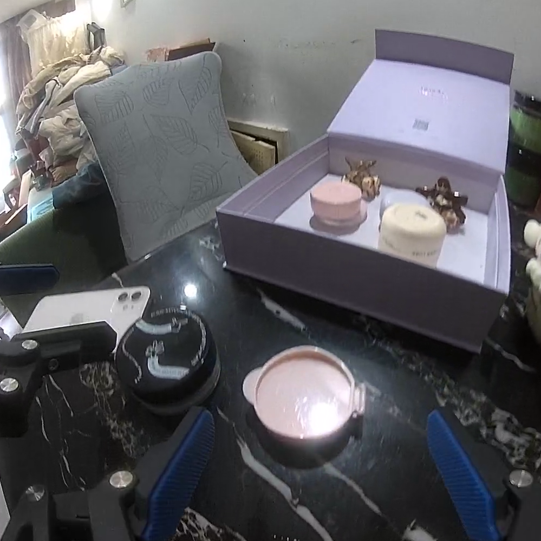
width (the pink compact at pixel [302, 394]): 0.059 m
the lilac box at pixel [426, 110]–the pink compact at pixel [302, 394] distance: 0.389 m
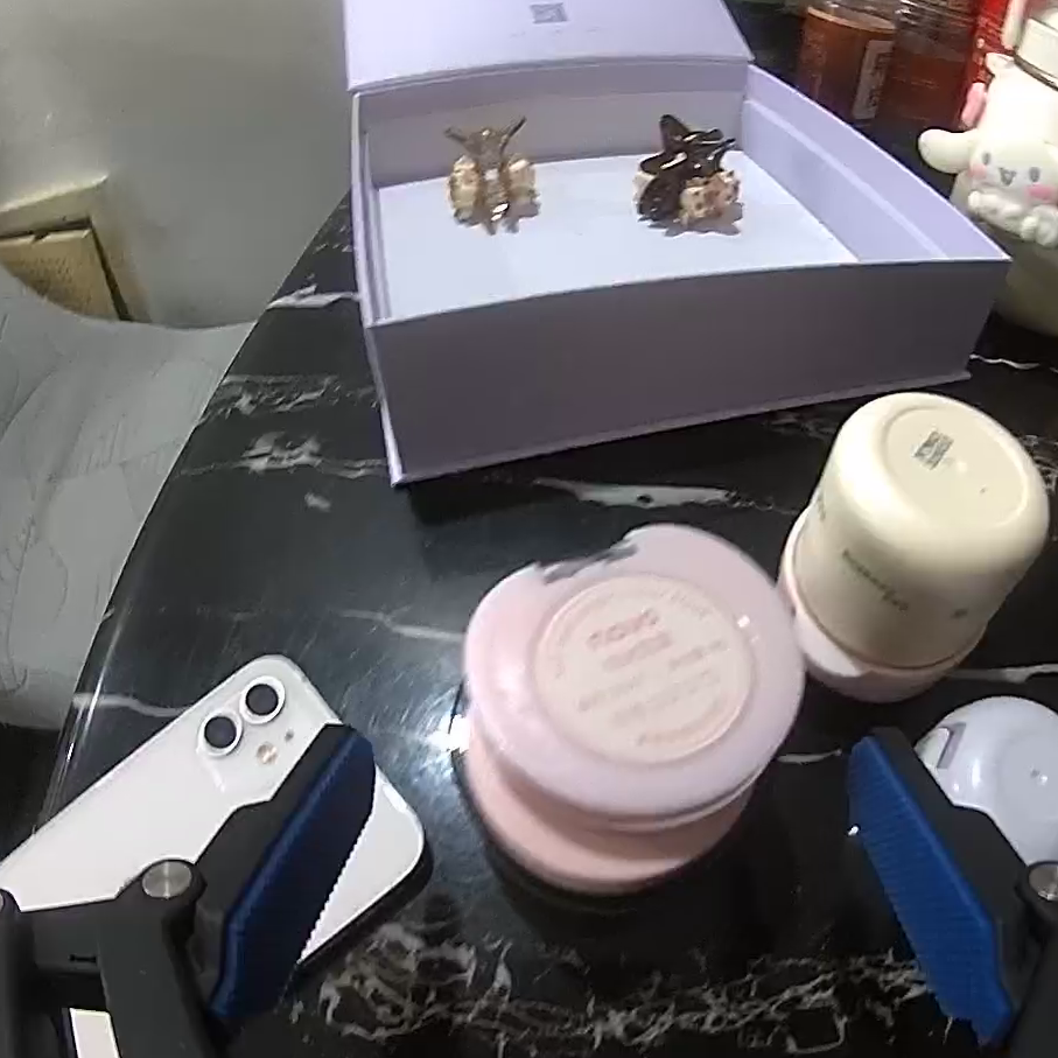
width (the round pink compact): 0.059 m
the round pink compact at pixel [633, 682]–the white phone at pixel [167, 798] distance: 0.126 m
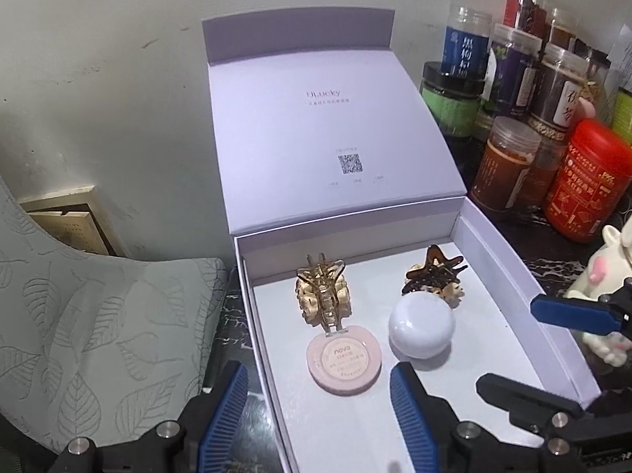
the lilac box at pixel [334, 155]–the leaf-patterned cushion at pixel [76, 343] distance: 0.618 m
